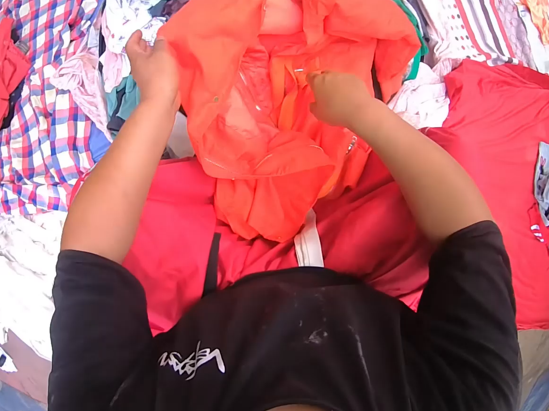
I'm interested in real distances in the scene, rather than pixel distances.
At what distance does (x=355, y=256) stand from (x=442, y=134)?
24.9cm

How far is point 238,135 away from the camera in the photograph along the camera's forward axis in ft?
1.578

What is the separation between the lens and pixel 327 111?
15.51 inches

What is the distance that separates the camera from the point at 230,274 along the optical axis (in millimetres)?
446

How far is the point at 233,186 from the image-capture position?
0.522 metres

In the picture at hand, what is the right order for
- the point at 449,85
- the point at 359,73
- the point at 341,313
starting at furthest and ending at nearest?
the point at 449,85 → the point at 359,73 → the point at 341,313

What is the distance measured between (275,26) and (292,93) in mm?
143

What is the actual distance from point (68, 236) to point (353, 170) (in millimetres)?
483

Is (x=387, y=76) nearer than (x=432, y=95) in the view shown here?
Yes

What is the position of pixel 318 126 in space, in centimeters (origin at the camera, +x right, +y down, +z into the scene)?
(8.6, -14.8, 53.5)

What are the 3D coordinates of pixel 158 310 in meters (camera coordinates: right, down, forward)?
(-0.183, 0.174, 0.419)

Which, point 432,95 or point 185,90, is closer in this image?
point 185,90

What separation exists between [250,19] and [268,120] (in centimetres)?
22.6

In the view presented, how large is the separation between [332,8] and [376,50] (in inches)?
7.24

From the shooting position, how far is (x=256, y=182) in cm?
54.4

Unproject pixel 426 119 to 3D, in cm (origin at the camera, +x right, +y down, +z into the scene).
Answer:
(41.4, -22.0, 67.4)

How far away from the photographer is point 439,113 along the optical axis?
69.3cm

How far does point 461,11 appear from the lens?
701mm

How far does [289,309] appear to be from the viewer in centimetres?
33.3

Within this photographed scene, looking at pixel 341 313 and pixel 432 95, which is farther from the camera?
pixel 432 95

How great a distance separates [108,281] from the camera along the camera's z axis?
289 millimetres

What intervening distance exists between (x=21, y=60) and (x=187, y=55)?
99.3 cm

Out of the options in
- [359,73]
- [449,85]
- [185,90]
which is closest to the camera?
[185,90]
